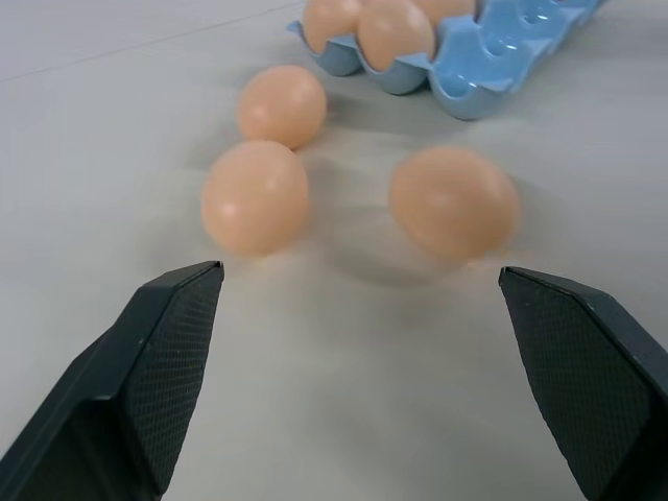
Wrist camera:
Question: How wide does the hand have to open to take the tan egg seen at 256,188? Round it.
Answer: About 4 centimeters

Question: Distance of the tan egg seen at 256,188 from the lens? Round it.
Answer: About 15 centimeters

